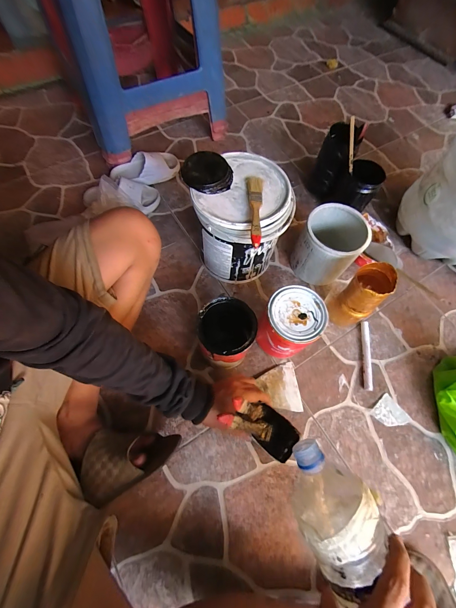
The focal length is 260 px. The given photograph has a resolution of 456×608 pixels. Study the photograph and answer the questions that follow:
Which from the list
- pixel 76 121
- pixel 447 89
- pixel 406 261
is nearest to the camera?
pixel 406 261

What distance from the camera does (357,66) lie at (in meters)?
1.074

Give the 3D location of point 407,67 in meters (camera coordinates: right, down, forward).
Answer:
(0.770, -1.013, 1.099)

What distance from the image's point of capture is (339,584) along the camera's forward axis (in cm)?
23.8

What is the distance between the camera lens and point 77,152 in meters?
0.751

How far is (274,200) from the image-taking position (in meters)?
0.458

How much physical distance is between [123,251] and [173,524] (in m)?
0.457

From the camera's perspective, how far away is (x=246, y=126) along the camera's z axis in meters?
0.836

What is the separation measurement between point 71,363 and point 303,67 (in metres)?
1.323

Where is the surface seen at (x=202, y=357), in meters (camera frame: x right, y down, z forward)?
(-0.052, 0.110, 0.529)

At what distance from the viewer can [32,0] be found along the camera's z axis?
757 millimetres

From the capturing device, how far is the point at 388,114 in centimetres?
92.9

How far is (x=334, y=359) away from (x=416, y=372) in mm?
173

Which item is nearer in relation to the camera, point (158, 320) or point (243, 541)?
point (243, 541)

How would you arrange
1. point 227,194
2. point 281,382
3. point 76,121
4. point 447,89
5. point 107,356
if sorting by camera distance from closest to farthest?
point 107,356 → point 227,194 → point 281,382 → point 76,121 → point 447,89

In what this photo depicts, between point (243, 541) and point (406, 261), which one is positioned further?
point (406, 261)

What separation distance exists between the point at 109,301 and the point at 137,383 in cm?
14.1

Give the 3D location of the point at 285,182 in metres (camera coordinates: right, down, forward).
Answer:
(0.106, -0.223, 0.470)

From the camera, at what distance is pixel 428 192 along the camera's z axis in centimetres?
56.2

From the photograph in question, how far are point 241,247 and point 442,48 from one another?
1516mm

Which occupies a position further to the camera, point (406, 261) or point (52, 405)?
point (406, 261)

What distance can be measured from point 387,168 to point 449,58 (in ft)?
2.724

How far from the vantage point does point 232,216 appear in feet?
1.438
